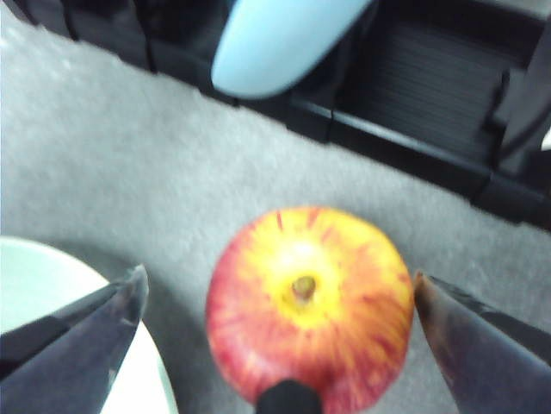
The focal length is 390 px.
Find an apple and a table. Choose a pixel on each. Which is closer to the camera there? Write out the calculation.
Apple: at (310, 305), depth ≈ 11.3 cm
Table: at (130, 172), depth ≈ 20.5 cm
Depths: 11.3 < 20.5
Closer: apple
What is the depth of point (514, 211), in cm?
17.9
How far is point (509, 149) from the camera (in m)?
0.175
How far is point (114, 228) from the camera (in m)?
0.192
